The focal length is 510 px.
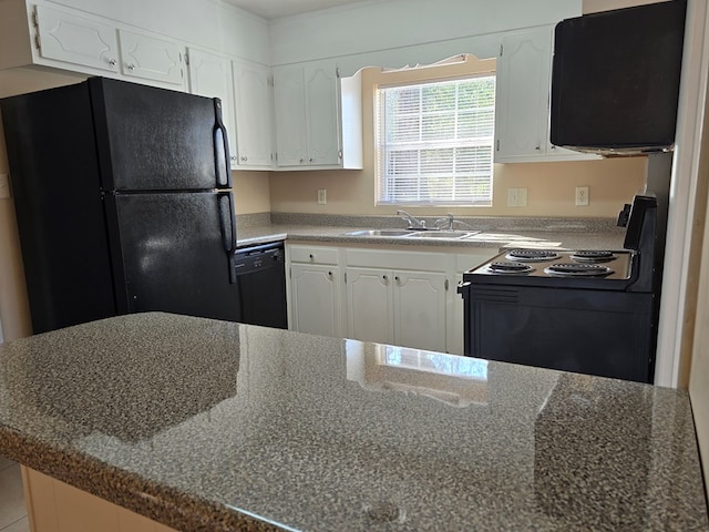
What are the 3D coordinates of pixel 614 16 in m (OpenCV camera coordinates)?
(0.79, -0.76, 1.56)

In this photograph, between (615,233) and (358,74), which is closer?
(615,233)

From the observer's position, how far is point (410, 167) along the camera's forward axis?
3799 mm

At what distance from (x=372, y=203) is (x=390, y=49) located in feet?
3.61

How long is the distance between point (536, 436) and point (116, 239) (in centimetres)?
211

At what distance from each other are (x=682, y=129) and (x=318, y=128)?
9.21 ft

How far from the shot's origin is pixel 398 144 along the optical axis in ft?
12.5

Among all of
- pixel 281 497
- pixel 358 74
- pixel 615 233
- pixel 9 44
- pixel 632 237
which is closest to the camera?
pixel 281 497

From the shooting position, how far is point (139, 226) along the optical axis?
7.68ft

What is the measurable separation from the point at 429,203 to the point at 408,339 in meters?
1.08

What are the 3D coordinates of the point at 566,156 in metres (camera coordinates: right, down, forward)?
(1.22, -0.63, 2.94)

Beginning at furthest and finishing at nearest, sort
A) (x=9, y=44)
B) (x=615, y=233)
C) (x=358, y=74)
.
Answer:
(x=358, y=74) → (x=615, y=233) → (x=9, y=44)

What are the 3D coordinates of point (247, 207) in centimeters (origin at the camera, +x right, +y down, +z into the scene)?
(-86, -47, 413)

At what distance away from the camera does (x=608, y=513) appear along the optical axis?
1.49ft

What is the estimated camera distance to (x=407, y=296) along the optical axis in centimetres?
315

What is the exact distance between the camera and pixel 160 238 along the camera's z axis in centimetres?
245

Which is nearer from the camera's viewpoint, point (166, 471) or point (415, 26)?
point (166, 471)

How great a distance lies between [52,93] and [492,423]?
2451mm

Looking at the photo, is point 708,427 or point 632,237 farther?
point 632,237

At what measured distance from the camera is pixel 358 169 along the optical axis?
3.88 meters

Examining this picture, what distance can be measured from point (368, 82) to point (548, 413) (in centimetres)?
350

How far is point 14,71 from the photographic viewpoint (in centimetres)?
257

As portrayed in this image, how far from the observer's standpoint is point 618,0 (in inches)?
73.4
